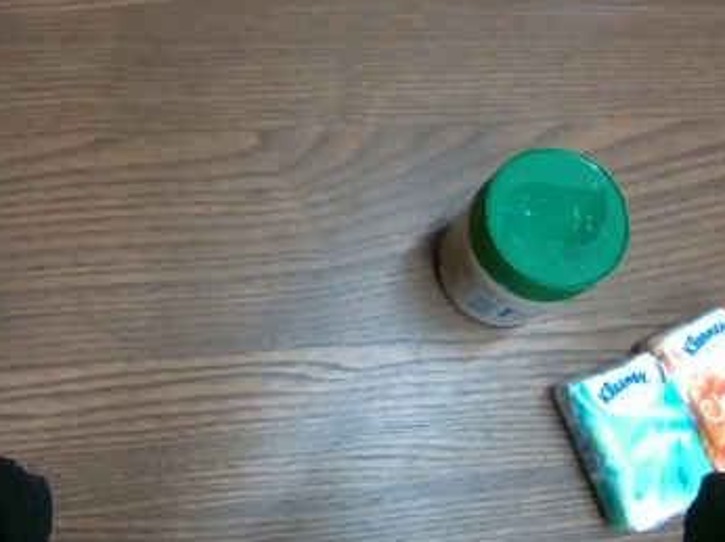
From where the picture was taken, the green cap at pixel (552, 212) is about 29.2cm away.
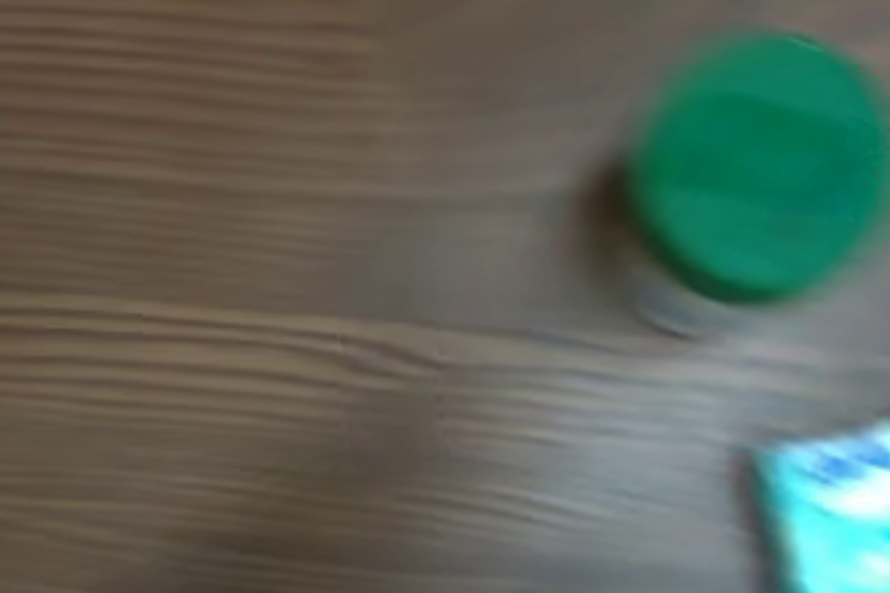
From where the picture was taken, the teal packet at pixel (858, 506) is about 29.0cm away.
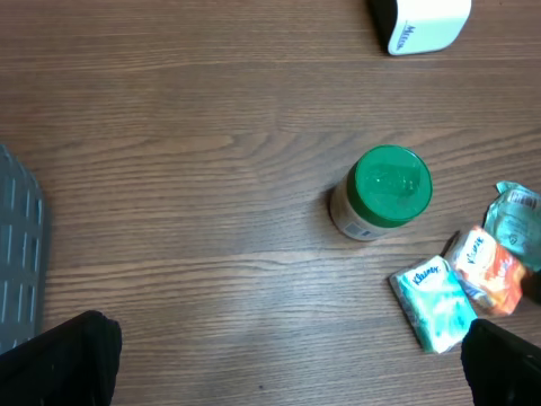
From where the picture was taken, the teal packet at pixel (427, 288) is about 32.8cm away.
